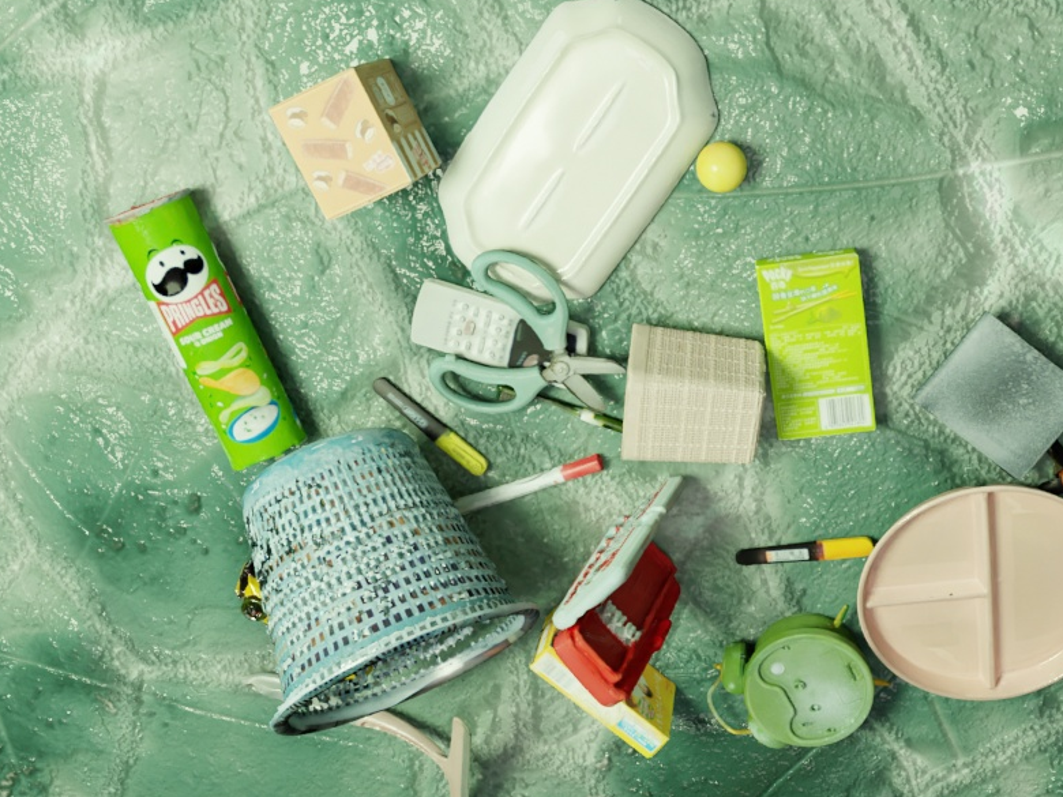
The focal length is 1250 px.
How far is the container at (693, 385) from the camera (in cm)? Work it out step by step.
Opposite edges: (624, 393), (765, 393)
Real size ≈ 11.6 cm
Apparent size = 765 - 624 = 141 px
Depth = focal length × real size / apparent size = 1250 × 11.6 / 141 = 102.8 cm
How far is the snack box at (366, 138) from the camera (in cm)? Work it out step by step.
Opposite edges: (297, 168), (415, 109)
Real size ≈ 10.3 cm
Apparent size = √((415 - 297)² + (168 - 109)²) = 132 px
Depth = focal length × real size / apparent size = 1250 × 10.3 / 132 = 97.5 cm
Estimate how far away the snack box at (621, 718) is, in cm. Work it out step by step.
Opposite edges: (542, 632), (671, 729)
Real size ≈ 14.6 cm
Apparent size = √((671 - 542)² + (729 - 632)²) = 161 px
Depth = focal length × real size / apparent size = 1250 × 14.6 / 161 = 113.4 cm
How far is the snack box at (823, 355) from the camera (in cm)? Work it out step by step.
Opposite edges: (808, 253), (830, 435)
Real size ≈ 15.3 cm
Apparent size = √((830 - 808)² + (435 - 253)²) = 183 px
Depth = focal length × real size / apparent size = 1250 × 15.3 / 183 = 104.5 cm
